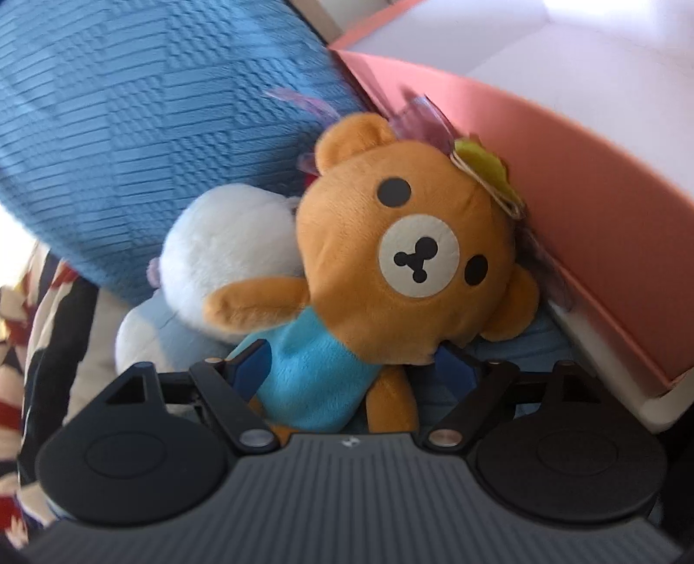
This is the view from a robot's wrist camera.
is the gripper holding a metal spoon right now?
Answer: no, there's no spoon
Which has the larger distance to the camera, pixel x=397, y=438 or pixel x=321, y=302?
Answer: Pixel x=321, y=302
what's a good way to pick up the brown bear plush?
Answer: close gently around its soft body and lift slowly so it doesn't snag on the things next to it.
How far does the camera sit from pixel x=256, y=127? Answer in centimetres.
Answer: Around 24 cm
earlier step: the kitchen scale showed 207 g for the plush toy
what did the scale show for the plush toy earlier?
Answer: 207 g
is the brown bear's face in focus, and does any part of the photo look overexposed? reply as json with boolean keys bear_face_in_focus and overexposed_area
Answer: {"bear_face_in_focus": true, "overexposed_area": true}
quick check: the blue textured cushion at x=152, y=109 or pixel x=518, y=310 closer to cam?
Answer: Pixel x=518, y=310
